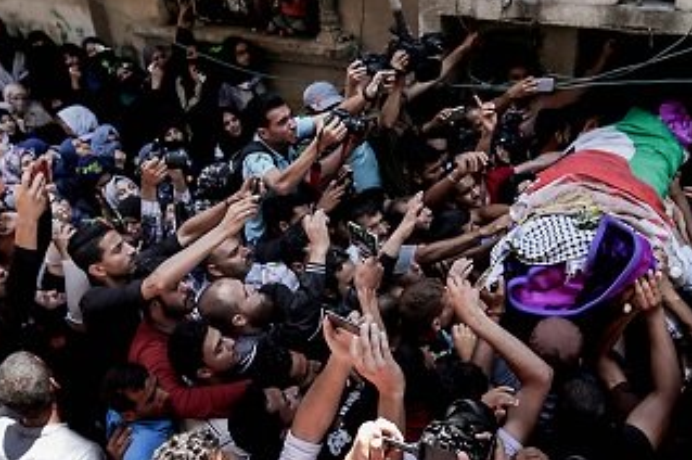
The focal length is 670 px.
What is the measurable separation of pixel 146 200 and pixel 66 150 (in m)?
1.59

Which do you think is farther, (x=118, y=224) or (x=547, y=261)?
(x=118, y=224)

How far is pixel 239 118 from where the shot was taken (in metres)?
5.70

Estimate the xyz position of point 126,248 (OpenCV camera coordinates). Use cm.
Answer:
(-99, 9, 322)

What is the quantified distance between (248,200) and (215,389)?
0.79 meters

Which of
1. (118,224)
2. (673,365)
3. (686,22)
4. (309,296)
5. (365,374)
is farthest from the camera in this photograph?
(118,224)

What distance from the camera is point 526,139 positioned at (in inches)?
195

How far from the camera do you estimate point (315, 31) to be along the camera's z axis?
6350mm

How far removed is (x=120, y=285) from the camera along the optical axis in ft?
10.2

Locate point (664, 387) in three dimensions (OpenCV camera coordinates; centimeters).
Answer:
(124, 61, 248)

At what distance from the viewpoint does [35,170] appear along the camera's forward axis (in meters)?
3.28

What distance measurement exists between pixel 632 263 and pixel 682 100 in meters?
2.08

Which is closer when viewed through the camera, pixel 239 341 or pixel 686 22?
pixel 239 341

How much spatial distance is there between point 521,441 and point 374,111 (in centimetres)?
265

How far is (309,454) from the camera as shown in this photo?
7.24ft

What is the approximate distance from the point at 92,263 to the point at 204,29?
14.6 ft

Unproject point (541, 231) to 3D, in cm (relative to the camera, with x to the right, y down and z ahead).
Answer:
(105, 1, 353)

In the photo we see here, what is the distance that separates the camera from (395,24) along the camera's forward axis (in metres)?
5.17

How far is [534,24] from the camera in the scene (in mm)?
4589

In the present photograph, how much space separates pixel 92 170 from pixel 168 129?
1068 mm

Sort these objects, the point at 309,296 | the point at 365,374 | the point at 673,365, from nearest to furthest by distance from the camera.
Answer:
the point at 365,374 < the point at 673,365 < the point at 309,296

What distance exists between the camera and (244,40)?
21.7 feet
